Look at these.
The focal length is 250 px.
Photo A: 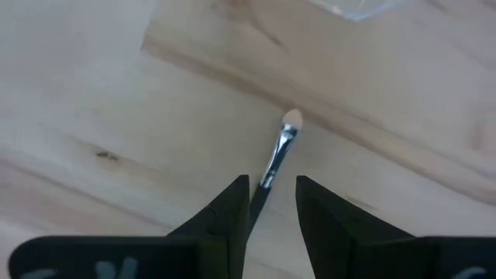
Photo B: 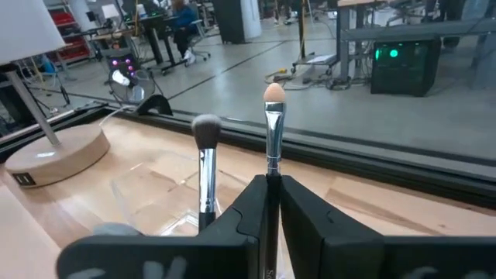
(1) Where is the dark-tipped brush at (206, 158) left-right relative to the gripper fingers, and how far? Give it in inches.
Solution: For the dark-tipped brush at (206, 158): 1.6 inches to the left.
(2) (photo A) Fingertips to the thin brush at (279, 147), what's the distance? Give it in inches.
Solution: Close to 0.7 inches.
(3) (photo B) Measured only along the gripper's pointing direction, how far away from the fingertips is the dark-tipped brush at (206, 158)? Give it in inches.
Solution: Estimated 2.6 inches.
